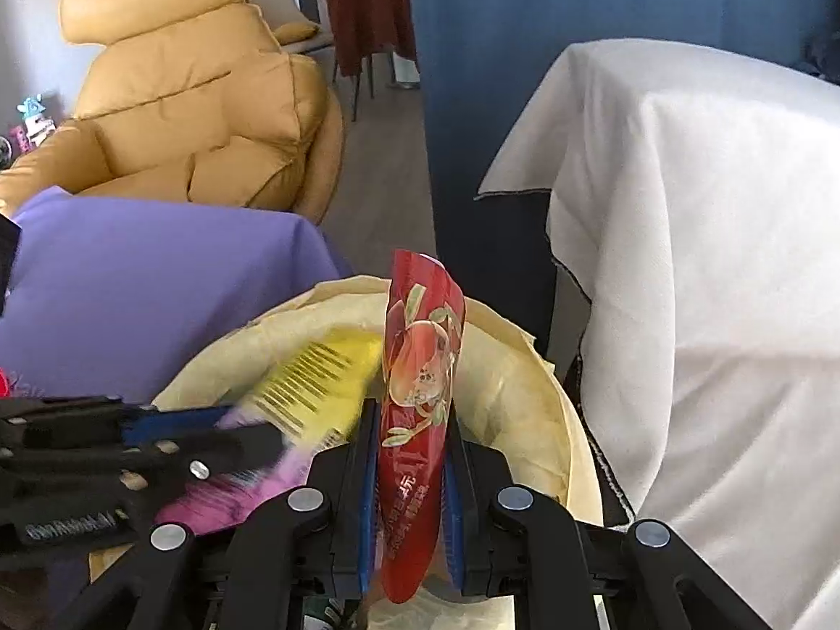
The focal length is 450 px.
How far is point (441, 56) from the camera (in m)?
0.443
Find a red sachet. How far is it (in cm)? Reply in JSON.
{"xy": [426, 303], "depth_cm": 10.3}
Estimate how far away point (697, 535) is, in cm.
20.3
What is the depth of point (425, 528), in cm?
9.1
